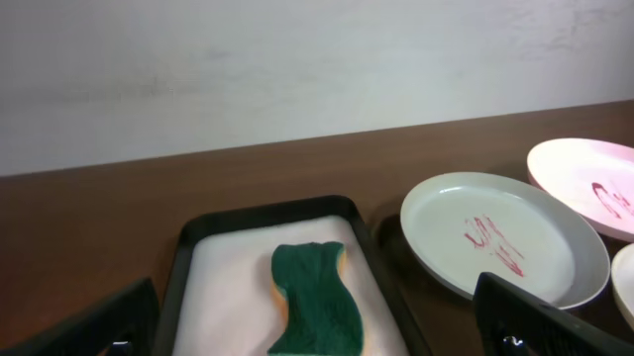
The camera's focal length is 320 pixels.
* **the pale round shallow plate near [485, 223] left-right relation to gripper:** Right
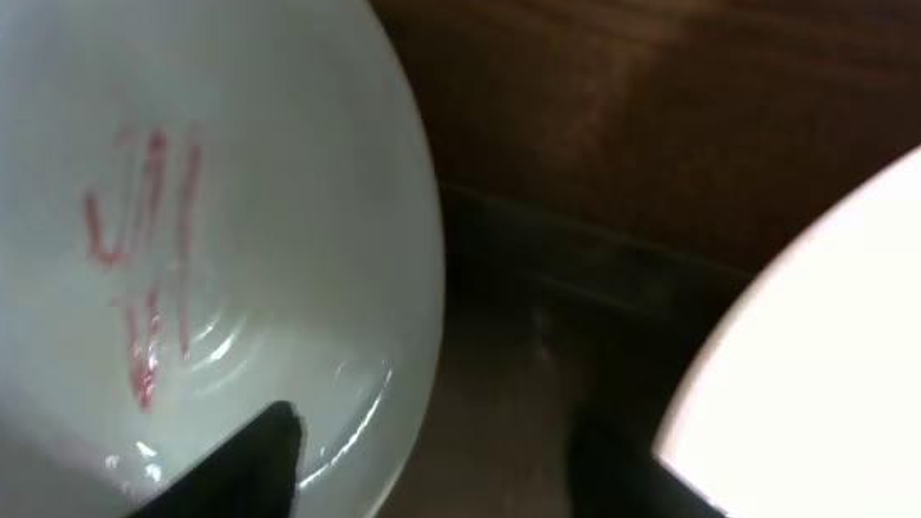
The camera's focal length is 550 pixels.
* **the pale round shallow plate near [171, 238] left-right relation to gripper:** Left
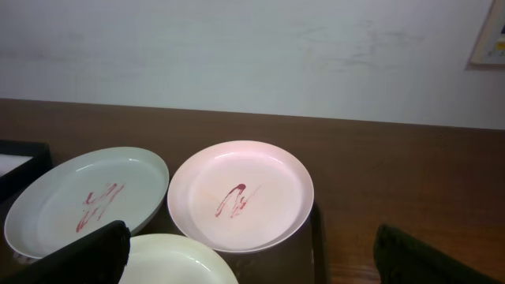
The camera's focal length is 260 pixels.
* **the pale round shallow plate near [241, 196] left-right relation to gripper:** Left
